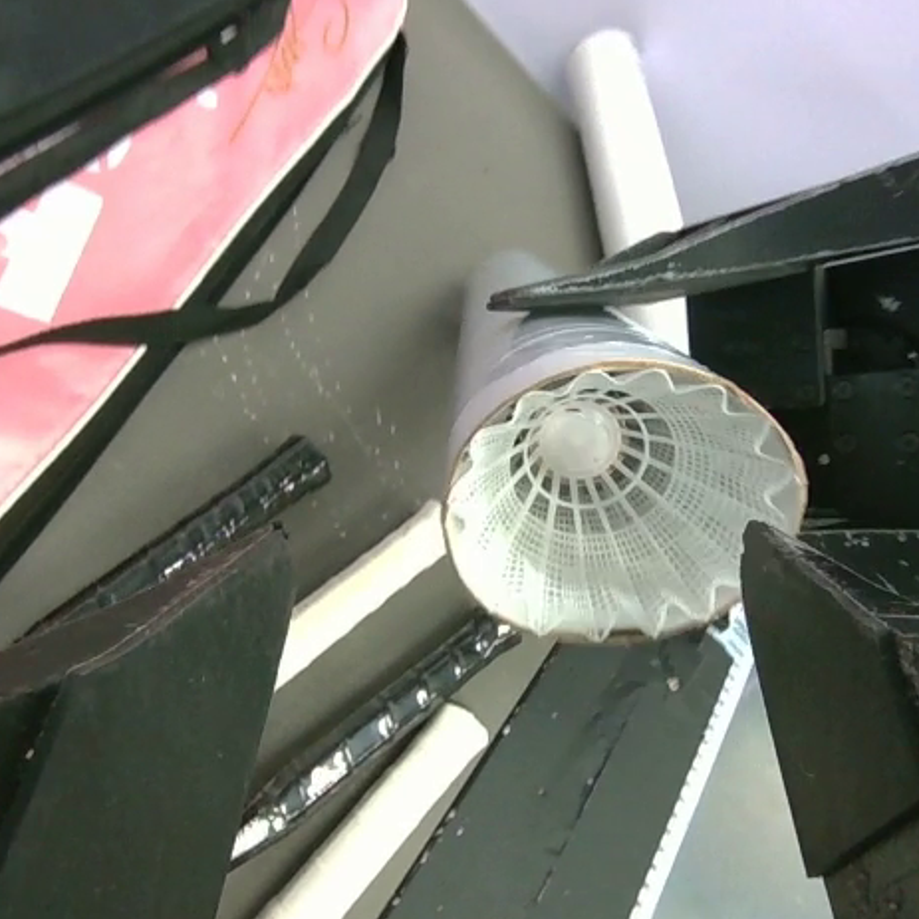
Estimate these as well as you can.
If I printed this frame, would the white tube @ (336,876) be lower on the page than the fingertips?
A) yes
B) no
A) yes
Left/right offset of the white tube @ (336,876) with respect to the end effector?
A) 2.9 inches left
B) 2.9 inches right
A) 2.9 inches left
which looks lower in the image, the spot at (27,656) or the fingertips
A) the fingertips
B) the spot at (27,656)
B) the spot at (27,656)
